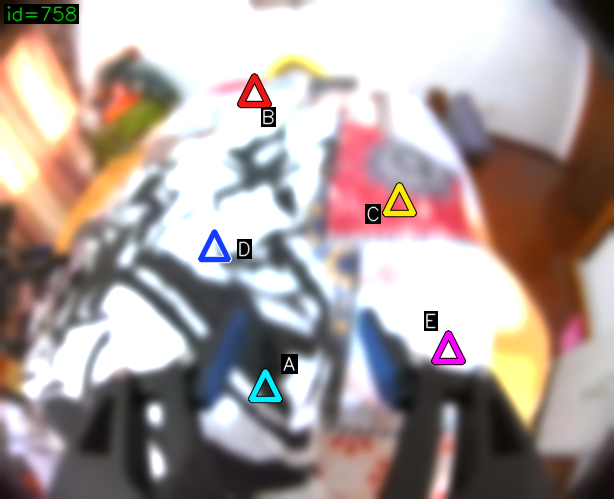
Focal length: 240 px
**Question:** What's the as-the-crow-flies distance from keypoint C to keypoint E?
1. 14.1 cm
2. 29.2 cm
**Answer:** 1.

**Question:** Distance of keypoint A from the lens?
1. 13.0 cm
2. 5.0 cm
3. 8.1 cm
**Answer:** 1.

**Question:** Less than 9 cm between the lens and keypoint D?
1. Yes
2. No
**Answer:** 2.

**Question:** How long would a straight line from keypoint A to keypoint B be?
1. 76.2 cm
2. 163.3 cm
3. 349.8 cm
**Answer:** 1.

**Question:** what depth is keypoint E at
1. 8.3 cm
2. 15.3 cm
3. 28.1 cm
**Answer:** 2.

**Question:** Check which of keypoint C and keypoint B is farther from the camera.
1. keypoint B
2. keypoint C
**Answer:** 1.

